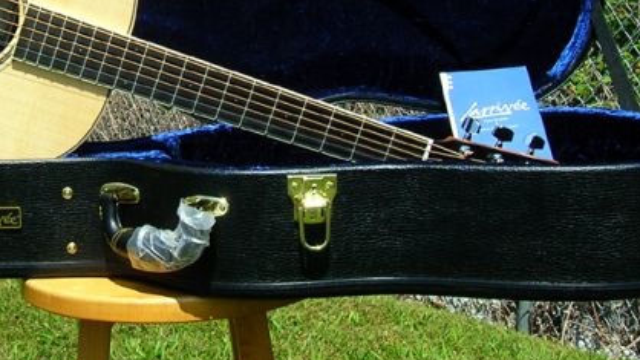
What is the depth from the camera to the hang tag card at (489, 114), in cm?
214.3
